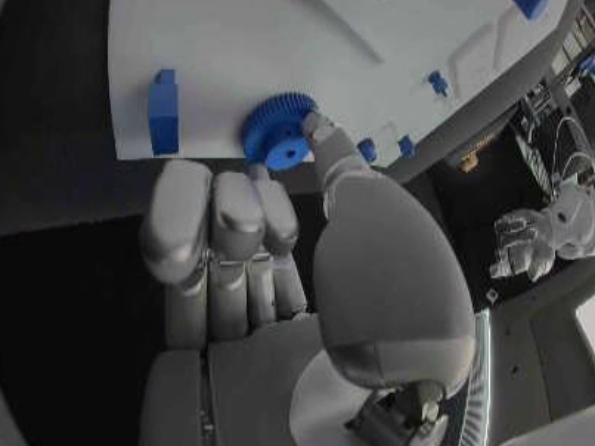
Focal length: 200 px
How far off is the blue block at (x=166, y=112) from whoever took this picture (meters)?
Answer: 0.063 meters.
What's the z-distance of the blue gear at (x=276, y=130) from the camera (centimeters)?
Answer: About 12.0 centimeters.
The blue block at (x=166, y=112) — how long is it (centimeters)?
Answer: About 3.2 centimeters.
